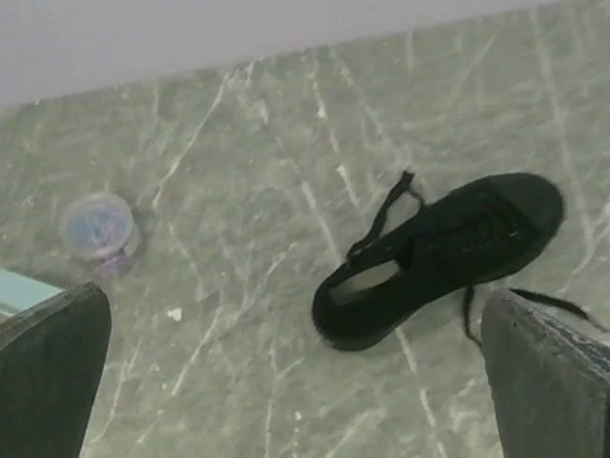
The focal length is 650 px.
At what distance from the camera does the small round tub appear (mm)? Approximately 541 mm
